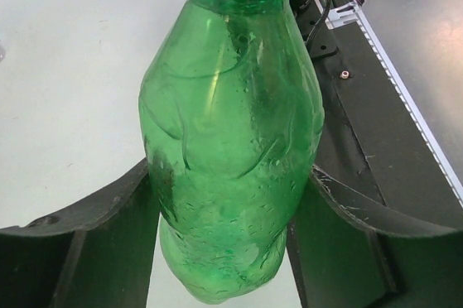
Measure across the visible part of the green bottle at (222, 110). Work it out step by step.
True span: about 5.8 cm
Edges: (140, 116), (322, 103)
Span in the image = sqrt((322 - 140)^2 + (116 - 103)^2) = 182 px
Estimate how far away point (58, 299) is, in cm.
6.0
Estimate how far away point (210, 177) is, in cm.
9.5
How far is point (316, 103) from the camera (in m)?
0.099
